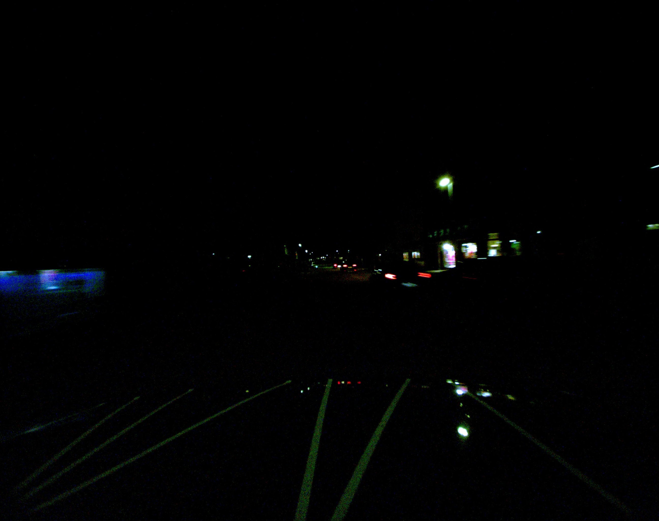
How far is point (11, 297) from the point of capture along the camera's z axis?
4745 millimetres

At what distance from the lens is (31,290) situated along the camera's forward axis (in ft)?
16.5

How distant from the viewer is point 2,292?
4622mm

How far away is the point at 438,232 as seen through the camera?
2413cm

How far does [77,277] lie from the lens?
5658 mm

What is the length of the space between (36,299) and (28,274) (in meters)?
0.96

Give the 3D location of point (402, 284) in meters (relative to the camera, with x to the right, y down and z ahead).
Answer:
(2.45, 0.74, 7.90)

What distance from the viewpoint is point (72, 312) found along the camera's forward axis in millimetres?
5607

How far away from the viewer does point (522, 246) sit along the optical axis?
52.2ft

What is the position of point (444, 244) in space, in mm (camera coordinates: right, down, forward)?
(11414, -1896, 23259)

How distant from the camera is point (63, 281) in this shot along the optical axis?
5.68 meters

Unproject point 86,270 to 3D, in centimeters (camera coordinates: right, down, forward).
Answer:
(-601, 19, 569)

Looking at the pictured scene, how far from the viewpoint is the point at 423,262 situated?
1255 inches

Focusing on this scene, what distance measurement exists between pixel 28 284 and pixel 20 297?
0.28 m
